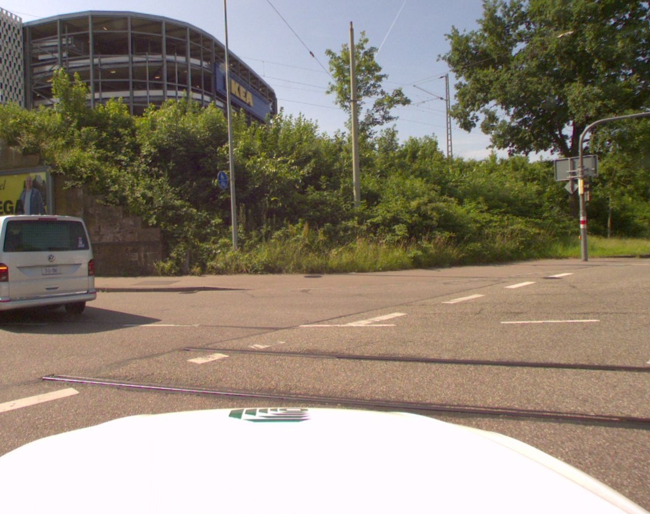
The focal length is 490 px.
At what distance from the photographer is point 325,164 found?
2291 cm

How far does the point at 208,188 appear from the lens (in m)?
19.5

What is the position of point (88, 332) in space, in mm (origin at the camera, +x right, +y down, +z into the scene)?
(-3794, 1205, 7433)

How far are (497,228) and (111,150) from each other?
1732 centimetres

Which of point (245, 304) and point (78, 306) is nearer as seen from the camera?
point (78, 306)

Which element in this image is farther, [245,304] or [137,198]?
[137,198]

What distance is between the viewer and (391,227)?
19039mm

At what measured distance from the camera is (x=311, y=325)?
7771 mm

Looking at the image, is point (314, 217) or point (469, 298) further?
point (314, 217)

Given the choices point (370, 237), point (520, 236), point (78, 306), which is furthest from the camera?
point (520, 236)

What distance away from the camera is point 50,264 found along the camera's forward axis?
25.7 ft

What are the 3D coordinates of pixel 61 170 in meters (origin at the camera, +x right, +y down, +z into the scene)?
(-10.06, -3.22, 17.21)

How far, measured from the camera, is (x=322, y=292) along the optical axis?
12.4 meters

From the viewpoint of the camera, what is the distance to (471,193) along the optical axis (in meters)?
26.1

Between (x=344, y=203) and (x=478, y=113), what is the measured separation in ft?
72.0

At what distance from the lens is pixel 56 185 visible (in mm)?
16912

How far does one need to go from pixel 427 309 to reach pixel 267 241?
9662 millimetres

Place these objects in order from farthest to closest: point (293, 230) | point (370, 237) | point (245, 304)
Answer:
1. point (370, 237)
2. point (293, 230)
3. point (245, 304)

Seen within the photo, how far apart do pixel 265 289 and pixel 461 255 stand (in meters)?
8.82

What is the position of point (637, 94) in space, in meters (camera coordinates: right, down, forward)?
(19.03, -10.01, 32.23)

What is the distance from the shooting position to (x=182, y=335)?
7.03 meters

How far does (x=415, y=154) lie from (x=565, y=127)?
11524 mm

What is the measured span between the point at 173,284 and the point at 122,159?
8135 mm
